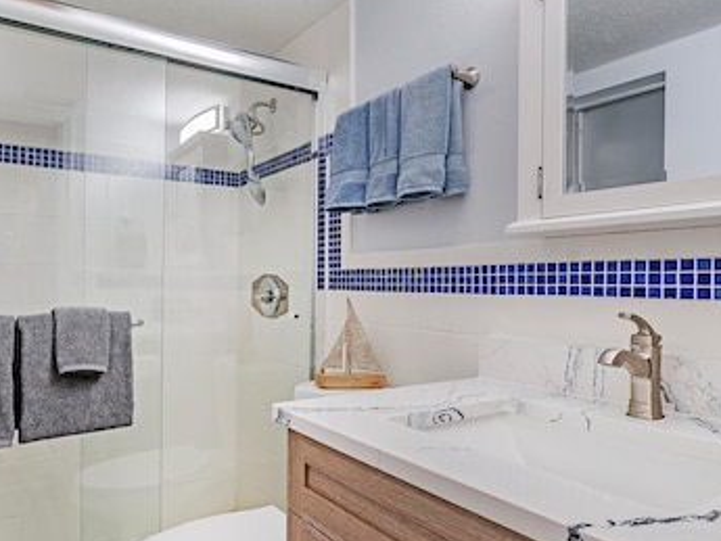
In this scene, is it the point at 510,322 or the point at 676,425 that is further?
the point at 510,322

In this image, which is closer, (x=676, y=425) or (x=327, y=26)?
(x=676, y=425)

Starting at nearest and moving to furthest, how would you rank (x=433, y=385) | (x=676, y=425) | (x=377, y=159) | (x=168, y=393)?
(x=676, y=425)
(x=433, y=385)
(x=377, y=159)
(x=168, y=393)

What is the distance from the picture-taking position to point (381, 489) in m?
0.88

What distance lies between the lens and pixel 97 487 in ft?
6.50

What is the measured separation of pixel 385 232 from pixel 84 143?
3.62ft

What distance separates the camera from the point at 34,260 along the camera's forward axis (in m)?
1.82

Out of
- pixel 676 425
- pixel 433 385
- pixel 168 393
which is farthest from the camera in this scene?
pixel 168 393

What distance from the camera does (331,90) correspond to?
2.16 m

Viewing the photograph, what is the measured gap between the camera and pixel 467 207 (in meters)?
1.57

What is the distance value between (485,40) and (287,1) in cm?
91

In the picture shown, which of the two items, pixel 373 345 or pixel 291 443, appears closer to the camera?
pixel 291 443

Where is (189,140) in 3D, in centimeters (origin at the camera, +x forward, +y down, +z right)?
(213, -48, -64)

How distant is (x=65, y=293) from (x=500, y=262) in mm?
1366

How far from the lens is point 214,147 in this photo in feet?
7.21

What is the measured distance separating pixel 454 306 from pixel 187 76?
4.14 feet

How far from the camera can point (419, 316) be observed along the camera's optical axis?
170cm

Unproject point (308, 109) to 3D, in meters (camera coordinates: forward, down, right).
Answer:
(2.21, -0.62, -0.20)

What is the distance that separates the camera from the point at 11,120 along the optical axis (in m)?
1.91

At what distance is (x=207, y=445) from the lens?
220 cm

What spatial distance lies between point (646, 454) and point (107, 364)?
5.08 feet

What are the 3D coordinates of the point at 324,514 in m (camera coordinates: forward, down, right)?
(1.01, 0.45, -0.06)

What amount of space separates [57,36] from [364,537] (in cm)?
174
